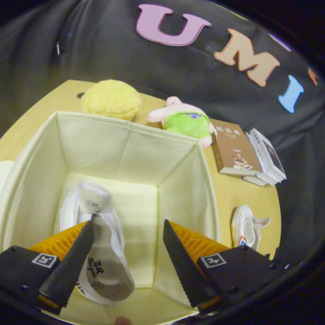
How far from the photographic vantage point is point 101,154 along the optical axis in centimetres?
21.7

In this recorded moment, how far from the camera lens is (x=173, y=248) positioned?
107 millimetres

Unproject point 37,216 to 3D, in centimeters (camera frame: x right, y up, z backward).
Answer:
(-14.9, -7.7, -12.0)

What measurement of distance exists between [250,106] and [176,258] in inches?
37.79

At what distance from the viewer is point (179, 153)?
221 mm

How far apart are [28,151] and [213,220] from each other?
0.211m

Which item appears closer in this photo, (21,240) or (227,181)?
(21,240)

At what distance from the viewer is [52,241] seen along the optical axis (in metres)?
0.075

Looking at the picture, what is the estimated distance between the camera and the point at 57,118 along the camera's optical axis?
5.59 inches

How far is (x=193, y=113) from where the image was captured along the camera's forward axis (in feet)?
1.307

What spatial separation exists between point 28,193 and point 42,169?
4.3 centimetres

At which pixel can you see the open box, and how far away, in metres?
[130,135], 0.187 metres

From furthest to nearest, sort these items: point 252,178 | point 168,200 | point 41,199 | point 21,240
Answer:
point 252,178 → point 168,200 → point 41,199 → point 21,240

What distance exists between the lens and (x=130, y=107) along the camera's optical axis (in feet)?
1.128

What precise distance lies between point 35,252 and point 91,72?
910 mm

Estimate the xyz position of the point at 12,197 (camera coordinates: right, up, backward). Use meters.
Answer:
(-0.130, -0.035, -0.076)

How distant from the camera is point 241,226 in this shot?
32.6 cm

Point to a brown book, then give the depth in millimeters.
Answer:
(234, 151), 496 millimeters

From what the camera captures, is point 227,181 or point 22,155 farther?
point 227,181

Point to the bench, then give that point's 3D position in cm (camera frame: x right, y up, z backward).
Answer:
(239, 194), at (27.2, -12.2, -45.7)
